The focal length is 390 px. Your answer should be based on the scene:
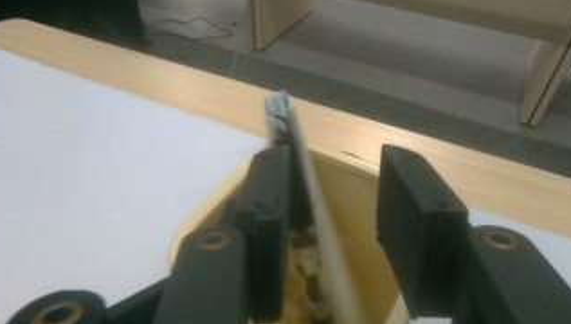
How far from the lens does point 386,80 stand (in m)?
1.630

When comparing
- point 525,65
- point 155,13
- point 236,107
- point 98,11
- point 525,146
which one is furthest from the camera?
point 155,13

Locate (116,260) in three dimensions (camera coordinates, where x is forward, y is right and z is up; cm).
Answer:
(26.1, -11.0, -6.4)

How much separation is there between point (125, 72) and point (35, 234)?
24.0 centimetres

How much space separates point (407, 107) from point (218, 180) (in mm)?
1326

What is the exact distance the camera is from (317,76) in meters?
1.638

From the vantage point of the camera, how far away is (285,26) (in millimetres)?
1845

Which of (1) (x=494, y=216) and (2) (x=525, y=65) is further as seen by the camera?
(2) (x=525, y=65)

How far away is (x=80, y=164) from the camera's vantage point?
1.065ft

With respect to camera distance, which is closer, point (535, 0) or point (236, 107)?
point (236, 107)

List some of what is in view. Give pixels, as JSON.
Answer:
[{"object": "pen", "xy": [316, 206]}]

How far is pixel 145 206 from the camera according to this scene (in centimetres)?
29.3

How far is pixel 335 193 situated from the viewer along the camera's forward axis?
0.178m

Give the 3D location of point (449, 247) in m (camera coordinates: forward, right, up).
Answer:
(0.071, 0.030, -0.016)

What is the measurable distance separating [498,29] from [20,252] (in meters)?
1.452

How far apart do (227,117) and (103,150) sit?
0.396 ft

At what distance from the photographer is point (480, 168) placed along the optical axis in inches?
13.93

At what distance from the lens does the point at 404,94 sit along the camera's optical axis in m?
1.562
